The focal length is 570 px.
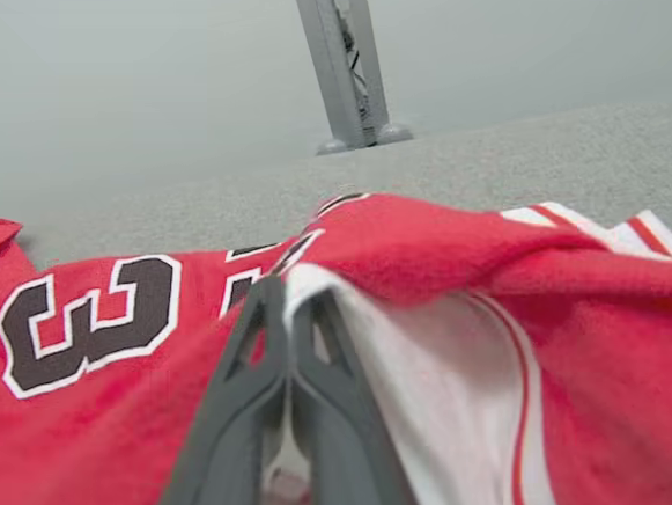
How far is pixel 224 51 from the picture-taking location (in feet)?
1.937

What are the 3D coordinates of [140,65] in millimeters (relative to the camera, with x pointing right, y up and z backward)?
(-214, 205, -602)

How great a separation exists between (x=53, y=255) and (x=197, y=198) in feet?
0.298

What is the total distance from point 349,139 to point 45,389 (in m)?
0.519

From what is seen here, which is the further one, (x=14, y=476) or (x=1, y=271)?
(x=1, y=271)

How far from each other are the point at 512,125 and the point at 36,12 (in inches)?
20.20

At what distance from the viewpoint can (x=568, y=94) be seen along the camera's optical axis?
60.9cm

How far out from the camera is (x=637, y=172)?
0.860ft

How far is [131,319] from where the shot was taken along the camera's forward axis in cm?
17.9

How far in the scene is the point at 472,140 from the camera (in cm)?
32.4

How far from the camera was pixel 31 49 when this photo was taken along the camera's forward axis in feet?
1.948

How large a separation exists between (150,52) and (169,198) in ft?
1.030

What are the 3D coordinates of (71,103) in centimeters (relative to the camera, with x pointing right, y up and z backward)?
(-30.7, 17.3, -63.0)

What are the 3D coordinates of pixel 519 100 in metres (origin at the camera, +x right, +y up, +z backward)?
(0.191, 0.161, -0.617)

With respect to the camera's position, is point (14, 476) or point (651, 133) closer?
point (14, 476)

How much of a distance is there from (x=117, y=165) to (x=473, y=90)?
1.385ft

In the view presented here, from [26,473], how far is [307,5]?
1.698ft

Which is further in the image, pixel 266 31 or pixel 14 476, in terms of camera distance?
pixel 266 31

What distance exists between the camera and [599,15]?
559mm

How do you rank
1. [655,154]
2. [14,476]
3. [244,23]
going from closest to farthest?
[14,476] < [655,154] < [244,23]

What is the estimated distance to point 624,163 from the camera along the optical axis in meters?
0.270

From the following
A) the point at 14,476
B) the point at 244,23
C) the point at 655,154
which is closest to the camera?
the point at 14,476

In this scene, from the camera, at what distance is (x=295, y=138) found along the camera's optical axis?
2.132 ft
